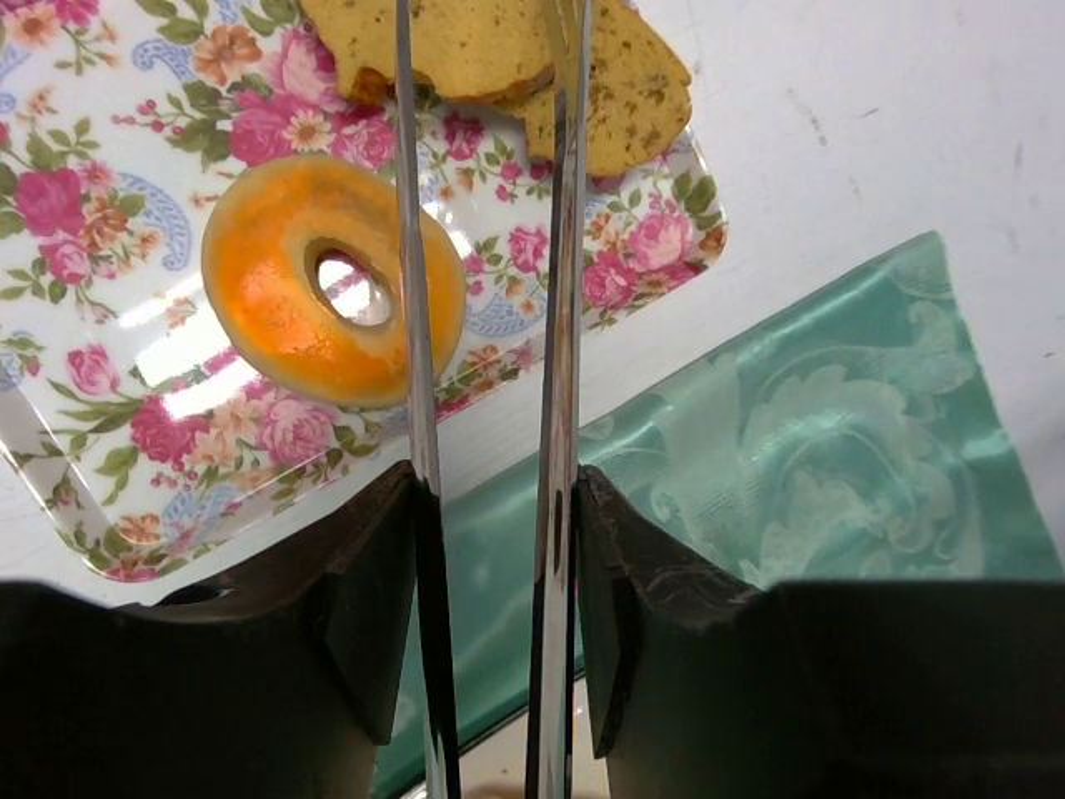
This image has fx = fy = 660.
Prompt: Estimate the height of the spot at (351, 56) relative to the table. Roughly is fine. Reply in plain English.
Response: Measured up from the table, the spot at (351, 56) is at 32 mm.

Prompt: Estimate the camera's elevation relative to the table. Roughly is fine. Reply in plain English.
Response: The camera is 279 mm above the table.

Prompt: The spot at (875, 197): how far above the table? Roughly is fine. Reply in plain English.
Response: Measured up from the table, the spot at (875, 197) is at 0 mm.

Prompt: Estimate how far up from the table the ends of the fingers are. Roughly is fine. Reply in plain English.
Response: The tool tip's height over the table is 134 mm.

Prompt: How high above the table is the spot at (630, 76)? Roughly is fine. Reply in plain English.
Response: Relative to the table, the height of the spot at (630, 76) is 43 mm.

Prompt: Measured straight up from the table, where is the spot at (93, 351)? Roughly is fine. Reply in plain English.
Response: Measured up from the table, the spot at (93, 351) is at 0 mm.

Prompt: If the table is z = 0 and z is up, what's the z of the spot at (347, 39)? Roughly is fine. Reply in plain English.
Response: The spot at (347, 39) is 32 mm above the table.

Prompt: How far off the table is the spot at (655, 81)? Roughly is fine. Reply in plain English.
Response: Measured up from the table, the spot at (655, 81) is at 46 mm.

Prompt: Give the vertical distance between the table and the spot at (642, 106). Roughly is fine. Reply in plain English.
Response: The spot at (642, 106) is 44 mm above the table.

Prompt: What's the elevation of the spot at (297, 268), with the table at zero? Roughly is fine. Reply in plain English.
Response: The spot at (297, 268) is 40 mm above the table.

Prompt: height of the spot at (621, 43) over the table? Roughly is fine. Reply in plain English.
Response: Measured up from the table, the spot at (621, 43) is at 42 mm.

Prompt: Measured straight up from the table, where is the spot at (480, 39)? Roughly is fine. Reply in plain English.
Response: Measured up from the table, the spot at (480, 39) is at 47 mm.

